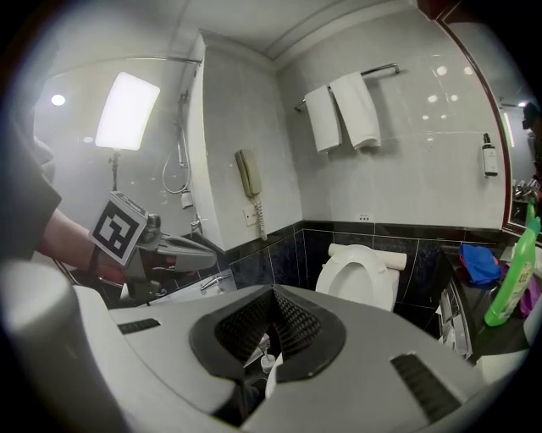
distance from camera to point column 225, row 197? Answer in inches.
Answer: 20.6 inches
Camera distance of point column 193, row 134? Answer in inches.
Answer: 22.1 inches
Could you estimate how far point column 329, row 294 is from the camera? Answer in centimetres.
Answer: 51.7 centimetres
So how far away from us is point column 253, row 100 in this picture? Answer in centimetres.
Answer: 58.0 centimetres
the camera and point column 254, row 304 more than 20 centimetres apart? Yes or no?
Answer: no
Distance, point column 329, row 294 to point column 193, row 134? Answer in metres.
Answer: 1.080 metres
